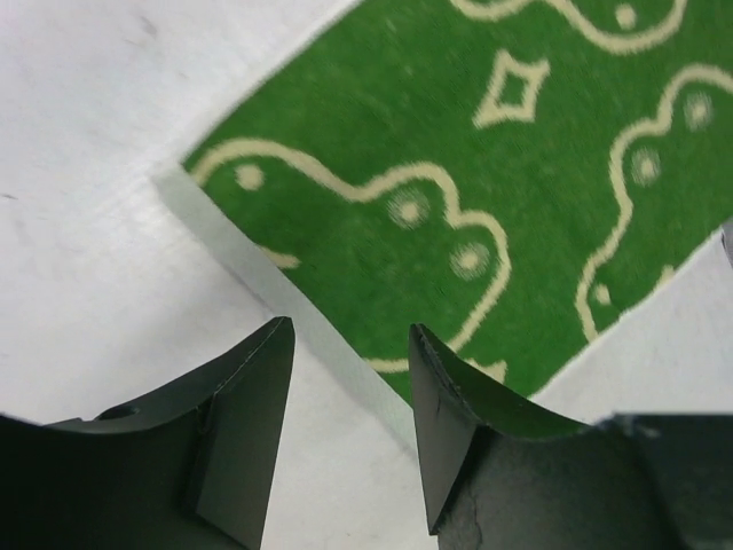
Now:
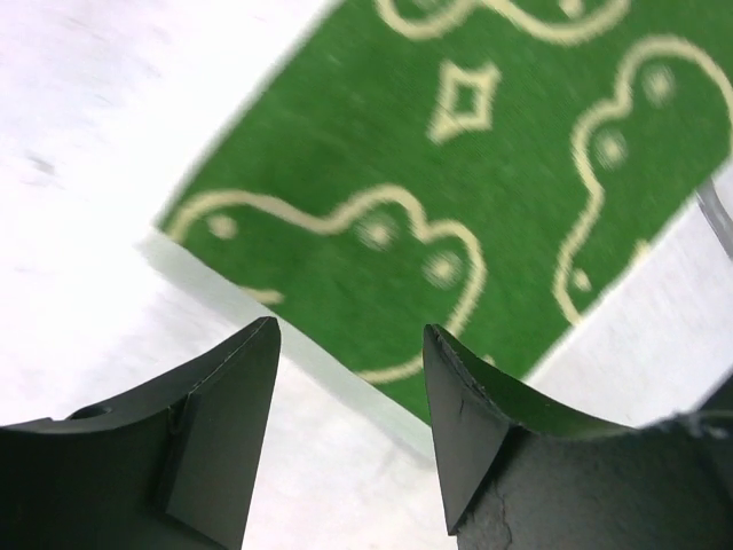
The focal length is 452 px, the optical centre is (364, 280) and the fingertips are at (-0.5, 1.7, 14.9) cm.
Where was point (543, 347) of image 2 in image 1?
[557, 360]
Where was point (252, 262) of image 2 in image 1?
[273, 221]
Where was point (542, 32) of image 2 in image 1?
[595, 37]
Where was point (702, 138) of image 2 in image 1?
[730, 171]
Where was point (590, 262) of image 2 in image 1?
[613, 278]
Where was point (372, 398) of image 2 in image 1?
[378, 388]
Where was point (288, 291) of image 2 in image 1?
[306, 258]
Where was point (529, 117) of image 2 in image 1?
[573, 119]
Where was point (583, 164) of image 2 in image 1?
[616, 175]
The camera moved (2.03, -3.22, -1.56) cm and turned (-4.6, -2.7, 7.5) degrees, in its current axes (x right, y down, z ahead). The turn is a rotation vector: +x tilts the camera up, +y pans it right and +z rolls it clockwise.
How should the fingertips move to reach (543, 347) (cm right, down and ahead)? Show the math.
Match in image 1: (557, 360)
Lens distortion: small
With the camera's turn undone = (557, 360) rotated by (4.6, 2.7, -7.5) degrees = (587, 297)
Shift in y = 297 − 347 = -50 px
Pixels from centre = 297 − 280 = 17 px
Depth = (focal length × move down − pixels from centre × move ahead) / shift = (452 × (-3.22) − 17 × (-1.56)) / (-50) = (-1455.44 − (-26.52)) / (-50) = -1428.92 / (-50) = 28.6 cm
Right of the camera = (x − centre x) × depth / focal length = (543 − 364) × 28.6 / 452 = 11.3 cm
Down from the camera = (y − centre y) × depth / focal length = (347 − 280) × 28.6 / 452 = 4.2 cm
Offset = (right, down, depth) − fingertips = (11.3, 4.2, 28.6) − (-0.5, 1.7, 14.9) = (11.8, 2.5, 13.7) cm
Between the fingers? no
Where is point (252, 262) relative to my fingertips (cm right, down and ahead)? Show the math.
Match in image 1: (273, 221)
Lens distortion: small
With the camera's turn undone = (273, 221) rotated by (4.6, 2.7, -7.5) degrees = (285, 196)
Shift in y = 196 − 262 = -66 px
Pixels from centre = 196 − 280 = -84 px
Depth = (focal length × move down − pixels from centre × move ahead) / shift = (452 × (-3.22) − (-84) × (-1.56)) / (-66) = (-1455.44 − 131.04) / (-66) = -1586.48 / (-66) = 24.0 cm
Right of the camera = (x − centre x) × depth / focal length = (252 − 364) × 24.0 / 452 = -5.9 cm
Down from the camera = (y − centre y) × depth / focal length = (262 − 280) × 24.0 / 452 = -1.0 cm
Offset = (right, down, depth) − fingertips = (-5.9, -1.0, 24.0) − (-0.5, 1.7, 14.9) = (-5.4, -2.7, 9.1) cm
Between the fingers? no
